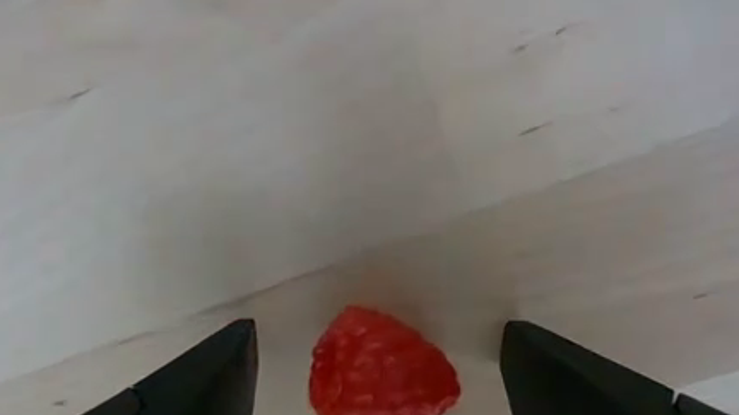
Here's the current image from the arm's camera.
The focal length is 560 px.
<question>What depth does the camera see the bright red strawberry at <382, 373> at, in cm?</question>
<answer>Approximately 9.9 centimeters.</answer>
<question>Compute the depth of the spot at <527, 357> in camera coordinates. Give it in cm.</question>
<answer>Approximately 9.3 centimeters.</answer>
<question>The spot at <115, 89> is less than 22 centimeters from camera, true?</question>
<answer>Yes.</answer>
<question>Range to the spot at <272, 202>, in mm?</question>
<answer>Approximately 106 millimeters.</answer>
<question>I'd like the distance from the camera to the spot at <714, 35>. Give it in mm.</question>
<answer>Approximately 105 millimeters.</answer>
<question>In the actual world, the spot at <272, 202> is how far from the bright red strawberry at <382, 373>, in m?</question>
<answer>Approximately 0.038 meters.</answer>
